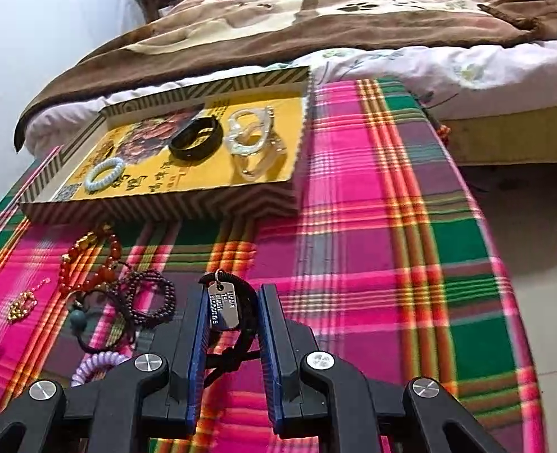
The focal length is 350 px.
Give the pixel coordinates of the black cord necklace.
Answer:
(226, 309)

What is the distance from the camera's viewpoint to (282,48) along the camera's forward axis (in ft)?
2.322

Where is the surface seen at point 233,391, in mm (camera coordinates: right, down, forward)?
(-22, 91, 174)

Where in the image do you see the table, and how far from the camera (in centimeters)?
[373,253], 22.4 centimeters

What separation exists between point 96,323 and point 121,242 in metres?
0.085

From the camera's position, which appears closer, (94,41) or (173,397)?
(173,397)

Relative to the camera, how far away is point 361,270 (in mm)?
216

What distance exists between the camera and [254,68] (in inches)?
26.17

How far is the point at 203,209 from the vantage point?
0.268m

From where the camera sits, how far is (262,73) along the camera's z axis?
16.01 inches

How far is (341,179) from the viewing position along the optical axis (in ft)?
0.931

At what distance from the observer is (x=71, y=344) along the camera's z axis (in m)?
0.211

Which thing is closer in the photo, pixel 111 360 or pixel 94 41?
pixel 111 360

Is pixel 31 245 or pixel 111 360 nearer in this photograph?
pixel 111 360

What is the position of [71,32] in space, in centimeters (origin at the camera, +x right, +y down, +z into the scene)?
(-118.5, -114.8, 153.2)

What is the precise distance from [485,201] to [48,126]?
1234 mm

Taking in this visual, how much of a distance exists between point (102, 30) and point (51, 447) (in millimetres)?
2443

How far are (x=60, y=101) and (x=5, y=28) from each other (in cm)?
101.4

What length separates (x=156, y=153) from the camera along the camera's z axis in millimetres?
375
